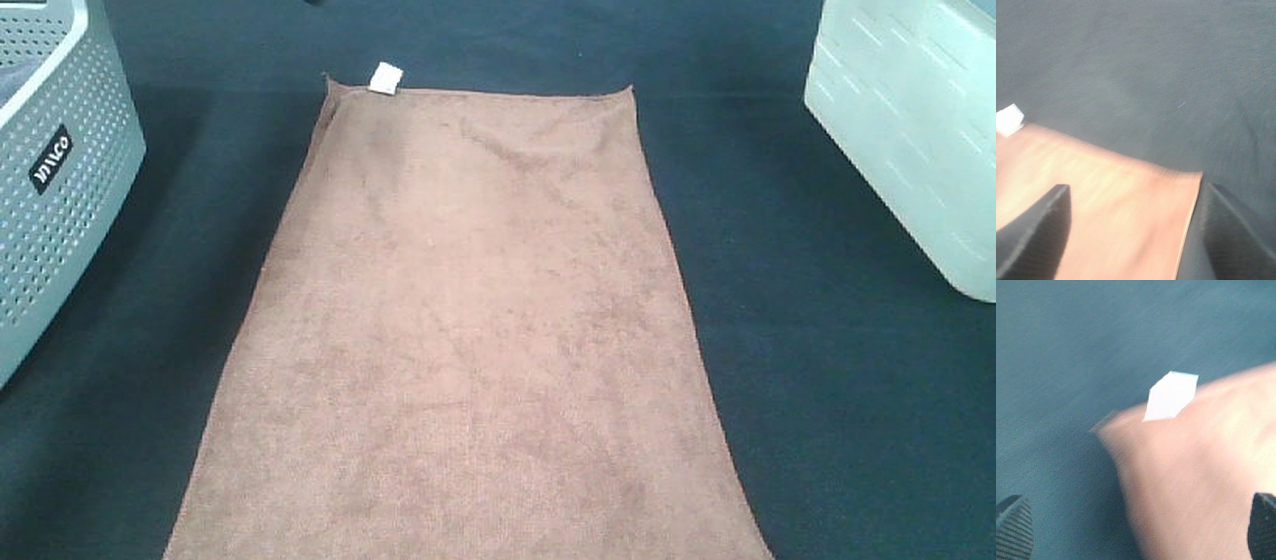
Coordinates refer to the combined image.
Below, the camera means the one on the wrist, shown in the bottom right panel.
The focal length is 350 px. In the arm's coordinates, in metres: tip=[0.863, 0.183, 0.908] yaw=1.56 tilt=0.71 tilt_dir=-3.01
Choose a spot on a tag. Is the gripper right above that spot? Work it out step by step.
Tag: pixel (1170, 395)
Spot straight below the gripper: (1159, 537)
Error right in the picture: about 0.012 m
Error up in the picture: about 0.127 m
Picture right, in the arm's axes = (cos(yaw), sin(yaw)) = (cos(1.56), sin(1.56)) = (0.011, 1.000)
Picture up, in the arm's axes = (-sin(yaw), cos(yaw)) = (-1.000, 0.011)
Move = error right * picture right + error up * picture up = 0.012 * (0.011, 1.000) + 0.127 * (-1.000, 0.011) = (-0.127, 0.013) m
Target = tip + move = (0.863, 0.183) + (-0.127, 0.013) = (0.736, 0.196) m
Length of the move = sqrt((-0.127)^2 + 0.013^2) = 0.128 m
Lined up (within 0.02 m)? 0.128 >= 0.02, so no
